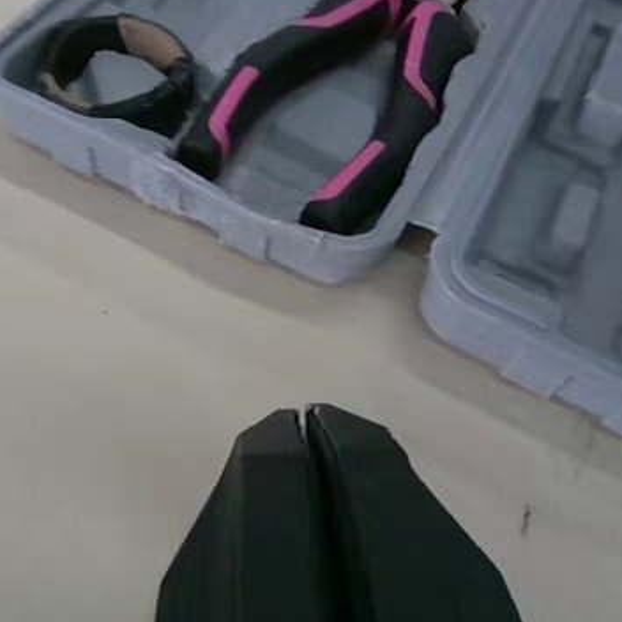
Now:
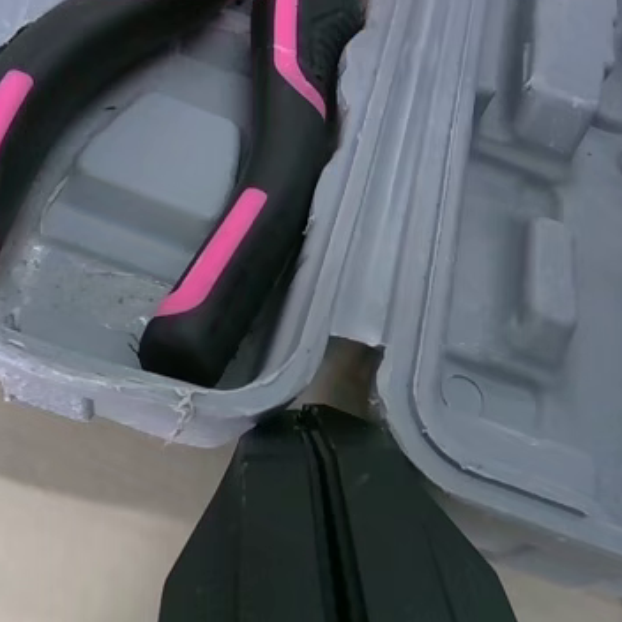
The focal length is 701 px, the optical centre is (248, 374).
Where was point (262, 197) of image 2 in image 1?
[382, 145]
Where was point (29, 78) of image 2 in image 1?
[256, 70]
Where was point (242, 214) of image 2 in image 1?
[369, 153]
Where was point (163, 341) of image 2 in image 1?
[313, 213]
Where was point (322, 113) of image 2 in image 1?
[431, 104]
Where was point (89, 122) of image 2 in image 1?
[284, 101]
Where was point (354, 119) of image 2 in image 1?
[450, 109]
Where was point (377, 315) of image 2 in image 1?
[439, 216]
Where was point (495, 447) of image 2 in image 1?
[500, 293]
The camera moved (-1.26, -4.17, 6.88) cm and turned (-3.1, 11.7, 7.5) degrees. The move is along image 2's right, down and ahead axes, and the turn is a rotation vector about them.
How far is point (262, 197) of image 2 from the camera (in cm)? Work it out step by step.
Same point in image 1: (382, 145)
Lens distortion: small
With the camera's turn undone = (382, 145) rotated by (3.1, -11.7, -7.5) degrees = (205, 99)
Parallax in y = 99 − 197 = -98 px
Pixels from centre = 99 − 374 = -275 px
Depth = (focal length × move down − pixels from centre × move ahead) ÷ parallax = (701 × (-4.17) − (-275) × 6.88) ÷ (-98) = (-2923.17 − (-1892)) ÷ (-98) = -1031.17 ÷ (-98) = 10.5 cm
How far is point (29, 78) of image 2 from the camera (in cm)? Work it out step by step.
Same point in image 1: (256, 70)
Lens distortion: small
With the camera's turn undone = (256, 70) rotated by (3.1, -11.7, -7.5) degrees = (65, 27)
Parallax in y = 27 − 78 = -51 px
Pixels from centre = 27 − 374 = -347 px
Depth = (focal length × move down − pixels from centre × move ahead) ÷ parallax = (701 × (-4.17) − (-347) × 6.88) ÷ (-51) = (-2923.17 − (-2387.36)) ÷ (-51) = -535.81 ÷ (-51) = 10.5 cm
